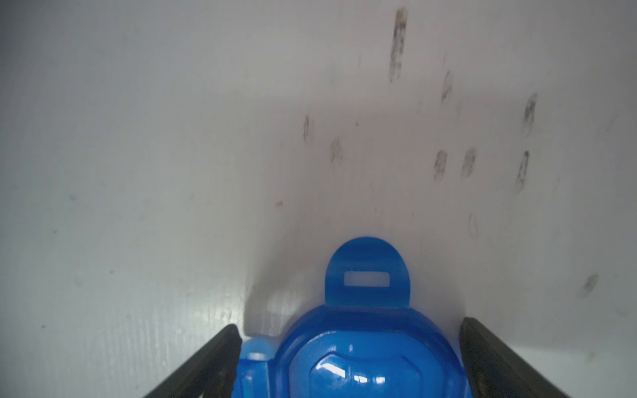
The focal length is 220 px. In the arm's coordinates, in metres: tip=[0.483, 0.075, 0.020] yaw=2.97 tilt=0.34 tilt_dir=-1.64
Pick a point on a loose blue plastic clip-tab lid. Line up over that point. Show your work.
Loose blue plastic clip-tab lid: at (364, 339)
Where the gripper would land: (337, 335)
Gap right in the image ≈ 0.010 m
Gap up in the image ≈ 0.007 m
Image right, in the arm's axes = (cos(yaw), sin(yaw)) = (cos(2.97), sin(2.97)) = (-0.985, 0.171)
Image up, in the arm's axes = (-sin(yaw), cos(yaw)) = (-0.171, -0.985)
Move = gap right · image right + gap up · image up = 0.010 · (-0.985, 0.171) + 0.007 · (-0.171, -0.985) = (-0.011, -0.005) m
Target = tip + move = (0.483, 0.075) + (-0.011, -0.005) = (0.472, 0.070) m
Distance to move = √((-0.011)² + (-0.005)²) = 0.012 m
Lined up to begin with (within 0.02 m)? 0.012 < 0.02, so yes
